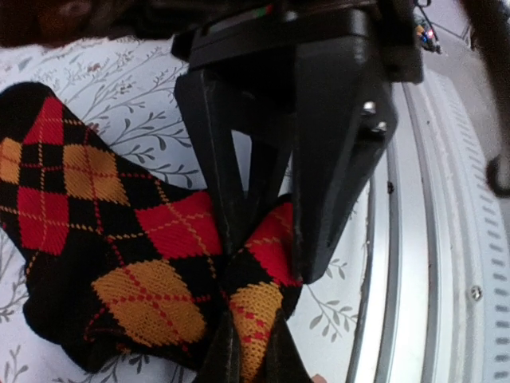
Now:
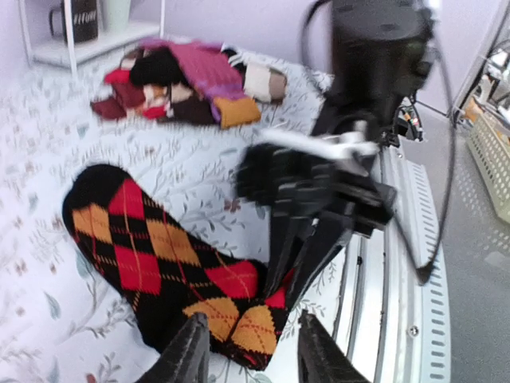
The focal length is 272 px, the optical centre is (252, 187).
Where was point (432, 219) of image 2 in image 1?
[471, 137]
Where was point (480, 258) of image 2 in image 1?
out of view
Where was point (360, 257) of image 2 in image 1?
[390, 182]
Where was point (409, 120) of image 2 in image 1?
[423, 32]
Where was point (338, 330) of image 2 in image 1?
[368, 299]
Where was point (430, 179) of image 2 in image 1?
[460, 94]
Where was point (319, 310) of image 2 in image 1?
[335, 268]
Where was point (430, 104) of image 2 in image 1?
[442, 24]
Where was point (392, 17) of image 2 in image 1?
out of view
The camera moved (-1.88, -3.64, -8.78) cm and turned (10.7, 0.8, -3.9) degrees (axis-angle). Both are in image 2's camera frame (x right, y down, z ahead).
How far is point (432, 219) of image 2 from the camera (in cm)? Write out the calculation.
Same point in image 1: (471, 137)
Lens distortion: too large to triangulate
Depth by eye: about 30.0 cm
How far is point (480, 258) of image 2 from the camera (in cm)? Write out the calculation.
Same point in image 1: out of view, so can't triangulate
Depth by eye: about 26.5 cm
